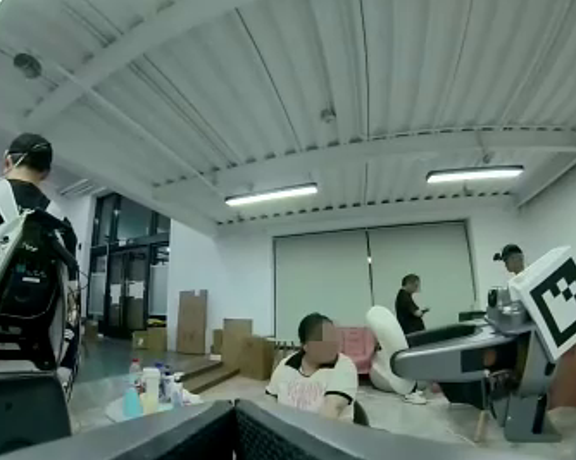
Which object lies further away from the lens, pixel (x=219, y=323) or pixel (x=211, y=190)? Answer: pixel (x=219, y=323)
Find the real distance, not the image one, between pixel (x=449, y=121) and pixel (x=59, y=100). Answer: 11.5 feet
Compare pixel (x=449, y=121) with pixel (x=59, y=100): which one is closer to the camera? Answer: pixel (x=59, y=100)
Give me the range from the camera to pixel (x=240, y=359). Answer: 13.6 feet
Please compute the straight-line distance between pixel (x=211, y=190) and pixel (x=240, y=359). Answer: 9.6 feet
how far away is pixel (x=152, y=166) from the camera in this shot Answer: 9.8 feet
